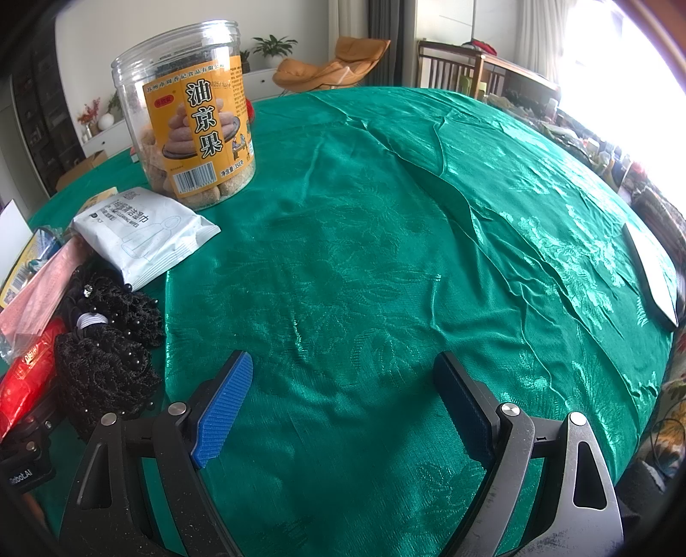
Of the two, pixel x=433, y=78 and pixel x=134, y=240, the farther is pixel x=433, y=78.
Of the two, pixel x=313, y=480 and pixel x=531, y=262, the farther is pixel x=531, y=262.
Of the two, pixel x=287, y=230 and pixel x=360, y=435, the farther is pixel x=287, y=230.
